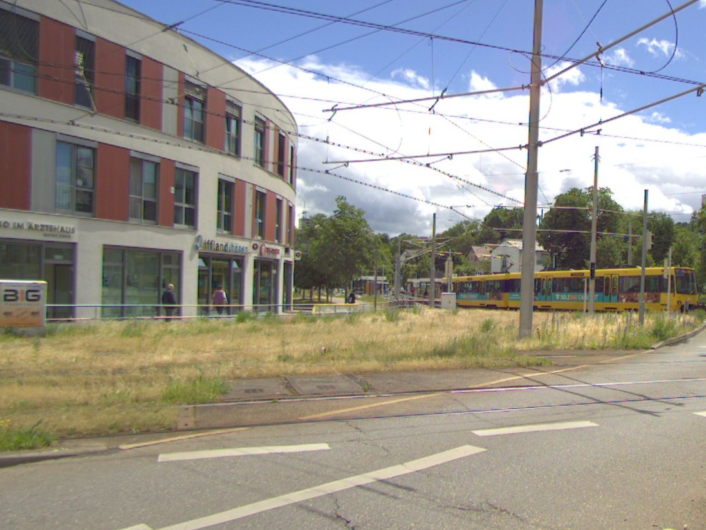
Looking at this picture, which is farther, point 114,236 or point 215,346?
point 114,236

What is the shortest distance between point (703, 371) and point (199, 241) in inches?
1033

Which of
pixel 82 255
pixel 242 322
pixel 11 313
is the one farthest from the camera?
pixel 82 255

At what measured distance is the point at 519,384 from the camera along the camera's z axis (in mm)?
9280

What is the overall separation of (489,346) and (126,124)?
2058 centimetres

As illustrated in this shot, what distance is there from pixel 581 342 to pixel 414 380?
7.31 m

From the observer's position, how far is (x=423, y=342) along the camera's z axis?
552 inches

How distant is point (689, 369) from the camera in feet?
34.5

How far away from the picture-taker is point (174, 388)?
8893 mm

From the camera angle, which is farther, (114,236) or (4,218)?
(114,236)

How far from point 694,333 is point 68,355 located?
16.7 metres

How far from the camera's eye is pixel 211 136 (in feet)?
110

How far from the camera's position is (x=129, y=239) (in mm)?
28828

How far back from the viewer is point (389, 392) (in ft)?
28.3

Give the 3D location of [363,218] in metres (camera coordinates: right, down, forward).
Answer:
(0.92, -3.20, 46.72)

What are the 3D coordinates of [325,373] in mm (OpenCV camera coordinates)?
(-411, 1677, 10367)

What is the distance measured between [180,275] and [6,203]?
8.18 m

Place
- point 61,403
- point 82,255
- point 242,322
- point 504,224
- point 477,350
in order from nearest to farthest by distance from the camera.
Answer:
point 61,403 < point 477,350 < point 242,322 < point 82,255 < point 504,224

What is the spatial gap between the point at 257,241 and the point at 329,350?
25678mm

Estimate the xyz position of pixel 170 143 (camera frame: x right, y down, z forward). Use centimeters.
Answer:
(-802, -523, 3076)

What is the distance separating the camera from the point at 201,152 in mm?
32744

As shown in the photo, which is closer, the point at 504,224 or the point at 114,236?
the point at 114,236

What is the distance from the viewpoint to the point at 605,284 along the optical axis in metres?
45.4
